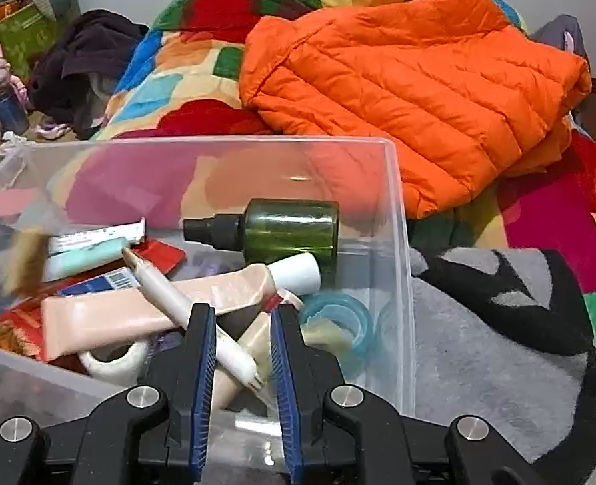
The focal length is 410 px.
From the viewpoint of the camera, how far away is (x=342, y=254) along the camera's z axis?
25.8 centimetres

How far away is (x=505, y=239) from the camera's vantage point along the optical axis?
1.391ft

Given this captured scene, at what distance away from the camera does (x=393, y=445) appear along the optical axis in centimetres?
6.7

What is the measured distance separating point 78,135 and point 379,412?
3.322ft

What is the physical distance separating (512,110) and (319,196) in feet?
0.93

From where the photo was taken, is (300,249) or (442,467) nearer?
(442,467)

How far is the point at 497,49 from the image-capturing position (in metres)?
0.45

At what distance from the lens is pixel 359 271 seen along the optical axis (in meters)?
0.25

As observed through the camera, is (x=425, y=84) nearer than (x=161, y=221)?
No

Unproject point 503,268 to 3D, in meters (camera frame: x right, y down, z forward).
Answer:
(0.134, 0.018, 0.244)

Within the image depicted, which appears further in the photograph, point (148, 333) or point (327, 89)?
point (327, 89)

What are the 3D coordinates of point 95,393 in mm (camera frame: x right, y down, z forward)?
(-65, 52, 119)

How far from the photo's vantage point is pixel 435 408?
184 mm

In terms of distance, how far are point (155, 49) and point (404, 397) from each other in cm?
77.9

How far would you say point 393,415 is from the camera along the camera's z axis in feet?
0.25

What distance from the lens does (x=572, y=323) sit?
20.0cm

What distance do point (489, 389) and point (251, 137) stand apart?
7.30 inches
